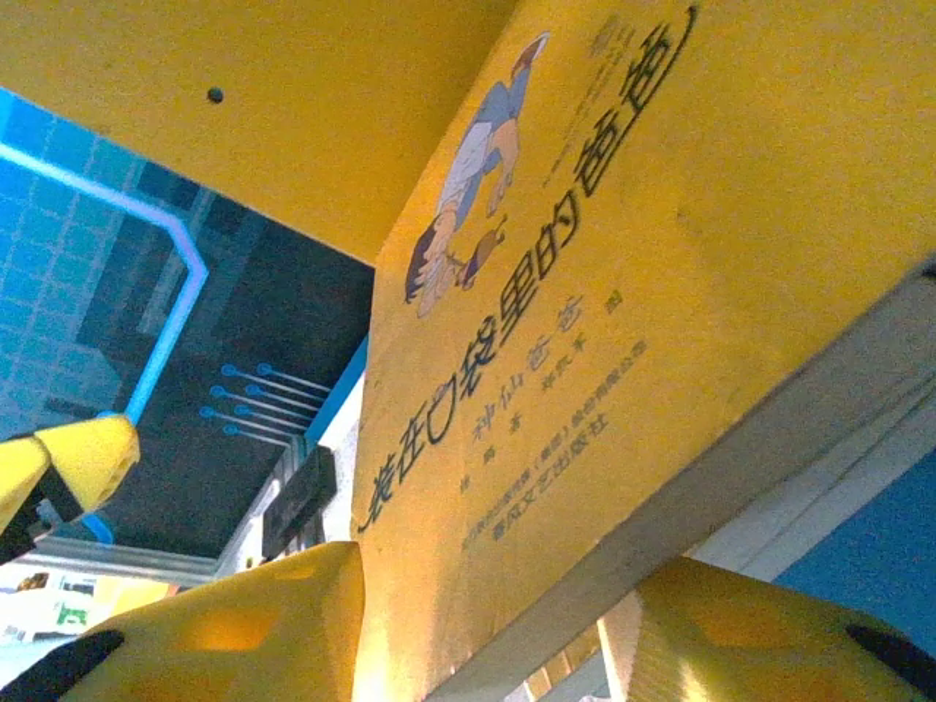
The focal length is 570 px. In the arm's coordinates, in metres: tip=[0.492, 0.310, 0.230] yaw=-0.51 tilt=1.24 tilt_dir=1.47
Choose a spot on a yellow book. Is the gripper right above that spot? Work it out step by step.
Yellow book: pixel (613, 263)
Going straight down, the gripper lands at: (478, 569)
Offset right in the image ≈ 0.036 m
Offset up in the image ≈ 0.041 m
Image right, in the arm's axes = (cos(yaw), sin(yaw)) = (cos(-0.51), sin(-0.51)) = (0.873, -0.488)
Image up, in the arm's axes = (-sin(yaw), cos(yaw)) = (0.488, 0.873)
Move = offset right × image right + offset up × image up = 0.036 × (0.873, -0.488) + 0.041 × (0.488, 0.873) = (0.051, 0.018) m
New position = tip + move = (0.492, 0.310) + (0.051, 0.018) = (0.543, 0.328) m
Distance to move = √(0.051² + 0.018²) = 0.054 m
Lined up (within 0.02 m)? 0.054 ≥ 0.02, so no
